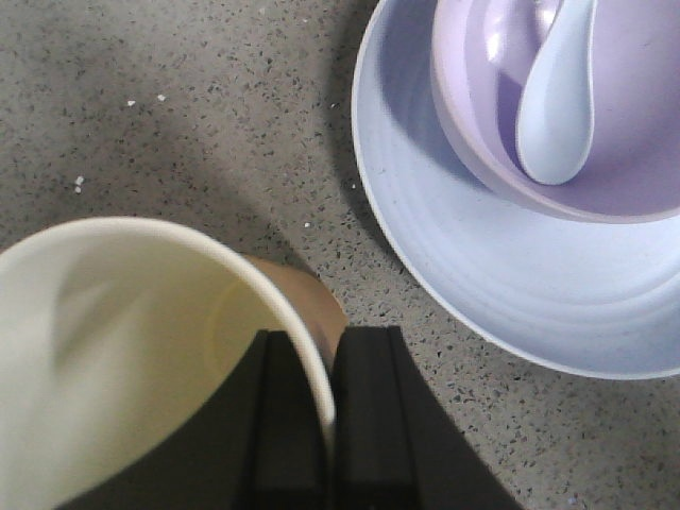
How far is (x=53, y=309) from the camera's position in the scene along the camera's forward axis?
0.128 metres

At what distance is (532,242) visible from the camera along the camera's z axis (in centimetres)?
24.3

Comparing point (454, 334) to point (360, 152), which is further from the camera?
point (454, 334)

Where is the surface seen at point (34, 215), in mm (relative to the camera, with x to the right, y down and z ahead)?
(-134, -8, 242)

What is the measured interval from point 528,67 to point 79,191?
21.6 cm

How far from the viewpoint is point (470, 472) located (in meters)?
0.069

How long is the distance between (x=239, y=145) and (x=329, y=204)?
0.052m

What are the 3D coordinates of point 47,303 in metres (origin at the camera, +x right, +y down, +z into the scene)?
(-0.065, 0.016, 0.122)

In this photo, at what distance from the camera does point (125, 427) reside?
0.150 meters

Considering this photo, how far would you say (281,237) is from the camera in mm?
246

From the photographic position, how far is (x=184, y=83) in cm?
25.8

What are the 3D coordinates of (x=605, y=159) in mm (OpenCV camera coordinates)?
(127, -34, 243)

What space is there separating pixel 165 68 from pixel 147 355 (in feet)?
0.505

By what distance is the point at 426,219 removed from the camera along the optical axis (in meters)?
0.235

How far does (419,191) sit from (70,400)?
15.9 cm

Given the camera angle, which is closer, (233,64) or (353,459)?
(353,459)

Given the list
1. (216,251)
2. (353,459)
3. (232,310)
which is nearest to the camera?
(353,459)

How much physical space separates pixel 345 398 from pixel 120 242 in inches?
2.29

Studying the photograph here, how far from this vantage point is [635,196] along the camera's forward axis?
0.706ft

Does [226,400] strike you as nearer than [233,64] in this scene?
Yes

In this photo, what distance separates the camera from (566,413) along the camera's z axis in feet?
0.787

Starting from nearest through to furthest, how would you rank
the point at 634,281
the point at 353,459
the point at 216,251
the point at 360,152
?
the point at 353,459 → the point at 216,251 → the point at 360,152 → the point at 634,281

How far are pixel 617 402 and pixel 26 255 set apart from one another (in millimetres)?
247
